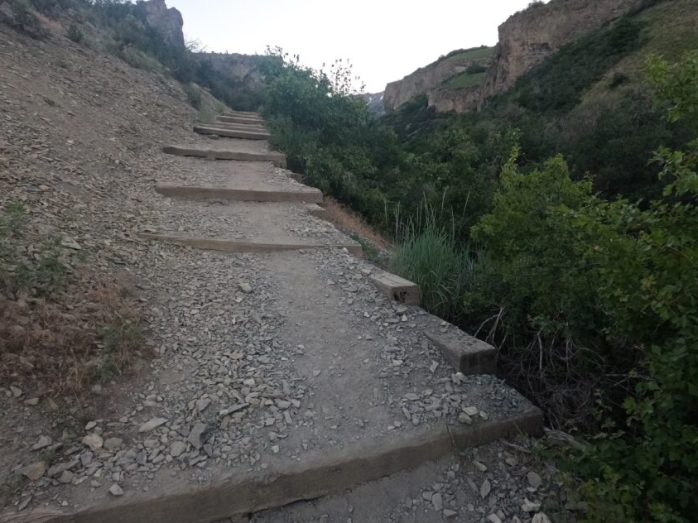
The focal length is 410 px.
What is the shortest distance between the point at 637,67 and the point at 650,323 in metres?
20.8

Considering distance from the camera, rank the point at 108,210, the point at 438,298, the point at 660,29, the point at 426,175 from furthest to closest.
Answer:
the point at 660,29
the point at 426,175
the point at 108,210
the point at 438,298

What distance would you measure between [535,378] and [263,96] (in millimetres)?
14936

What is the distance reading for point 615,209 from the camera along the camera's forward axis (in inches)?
56.1

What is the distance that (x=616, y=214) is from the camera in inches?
54.9

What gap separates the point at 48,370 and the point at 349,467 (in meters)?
1.58

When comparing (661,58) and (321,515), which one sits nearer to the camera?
(661,58)

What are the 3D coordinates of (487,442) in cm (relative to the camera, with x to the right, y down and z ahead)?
(73, 94, 211)

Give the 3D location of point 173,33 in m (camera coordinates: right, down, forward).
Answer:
(-12.57, -16.49, 30.03)

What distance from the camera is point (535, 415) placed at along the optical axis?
218cm

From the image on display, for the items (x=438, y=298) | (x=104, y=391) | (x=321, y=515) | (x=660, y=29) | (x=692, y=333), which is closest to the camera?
(x=692, y=333)

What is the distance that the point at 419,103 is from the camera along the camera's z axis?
46.7 metres

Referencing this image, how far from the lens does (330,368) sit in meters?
2.57

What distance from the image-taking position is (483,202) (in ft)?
17.5

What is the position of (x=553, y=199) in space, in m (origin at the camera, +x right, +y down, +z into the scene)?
(1.29, -0.39, 2.49)

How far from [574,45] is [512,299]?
95.8ft

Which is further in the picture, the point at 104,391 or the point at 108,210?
the point at 108,210

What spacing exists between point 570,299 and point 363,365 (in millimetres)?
1264

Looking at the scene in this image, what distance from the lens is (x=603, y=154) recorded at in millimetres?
9674

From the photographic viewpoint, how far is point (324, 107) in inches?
435

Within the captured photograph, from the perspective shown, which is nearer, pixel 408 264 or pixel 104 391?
pixel 104 391

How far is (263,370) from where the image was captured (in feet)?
8.28

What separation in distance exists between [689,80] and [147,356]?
2.91 metres
